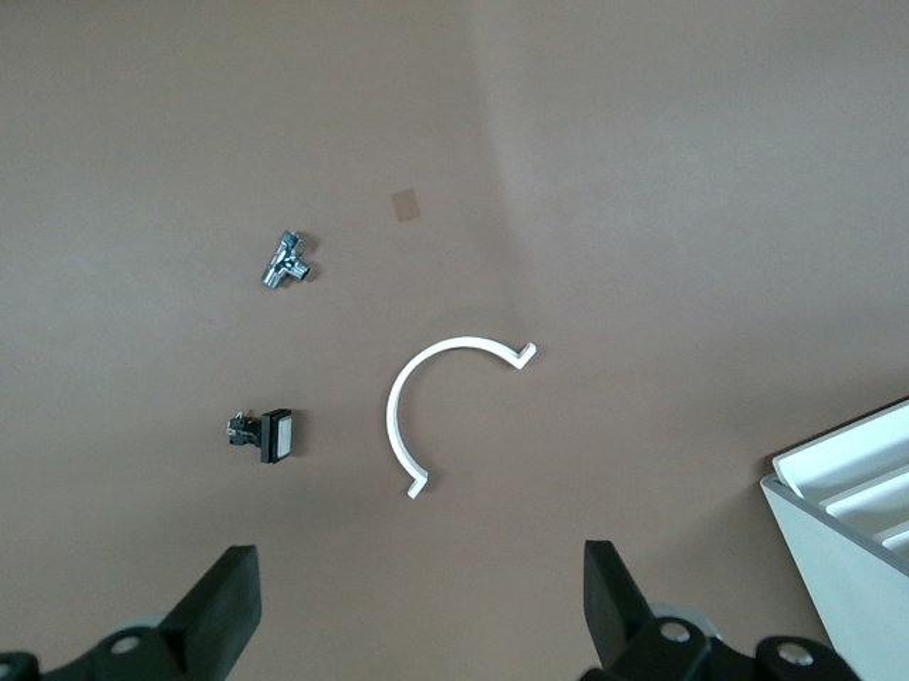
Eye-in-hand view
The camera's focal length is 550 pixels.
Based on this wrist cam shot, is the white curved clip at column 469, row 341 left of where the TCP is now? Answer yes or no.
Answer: no
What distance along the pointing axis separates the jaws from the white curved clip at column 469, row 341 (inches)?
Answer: 15.7 inches
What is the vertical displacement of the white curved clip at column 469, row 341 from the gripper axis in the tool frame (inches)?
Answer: 1.3 inches up
